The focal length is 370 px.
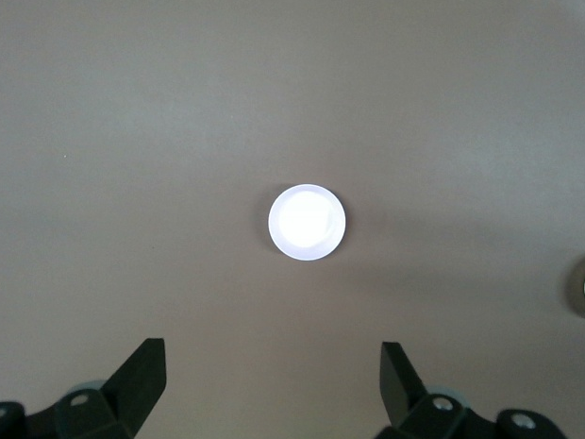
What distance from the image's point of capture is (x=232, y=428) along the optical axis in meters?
0.666

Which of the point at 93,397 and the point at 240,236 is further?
the point at 240,236

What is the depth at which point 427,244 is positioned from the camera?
23.98 inches

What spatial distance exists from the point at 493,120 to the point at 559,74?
0.118 meters

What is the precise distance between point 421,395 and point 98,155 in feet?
2.072

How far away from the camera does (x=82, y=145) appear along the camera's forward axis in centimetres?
60.4

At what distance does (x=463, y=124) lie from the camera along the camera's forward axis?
58.1cm

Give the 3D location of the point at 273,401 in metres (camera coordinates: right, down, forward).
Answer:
(-0.035, 0.330, 0.655)

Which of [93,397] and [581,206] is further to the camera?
[581,206]

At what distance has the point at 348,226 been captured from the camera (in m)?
0.610

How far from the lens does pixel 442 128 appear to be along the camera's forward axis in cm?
58.3

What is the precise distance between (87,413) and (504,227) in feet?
2.129

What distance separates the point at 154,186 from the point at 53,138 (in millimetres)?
183

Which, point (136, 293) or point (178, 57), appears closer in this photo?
point (178, 57)

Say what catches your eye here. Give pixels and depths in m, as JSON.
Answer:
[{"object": "pink bowl", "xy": [308, 222], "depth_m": 0.610}]

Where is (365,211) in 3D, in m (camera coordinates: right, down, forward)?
(0.121, -0.014, 0.606)

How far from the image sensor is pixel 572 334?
2.034ft

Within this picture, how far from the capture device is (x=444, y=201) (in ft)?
1.965
